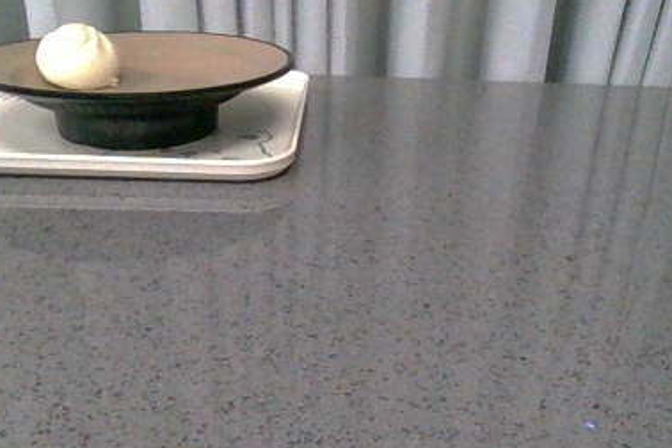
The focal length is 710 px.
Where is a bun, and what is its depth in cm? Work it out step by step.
Pixel: (79, 57)
Edges: (36, 56), (116, 56)
Size in the image = 116 − 36 = 80 px
Real size ≈ 5.4 cm
Depth = focal length × real size ÷ size in the image = 710 × 5.4 ÷ 80 = 47.9 cm
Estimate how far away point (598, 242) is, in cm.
36.3
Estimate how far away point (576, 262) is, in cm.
34.3
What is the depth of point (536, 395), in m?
0.25
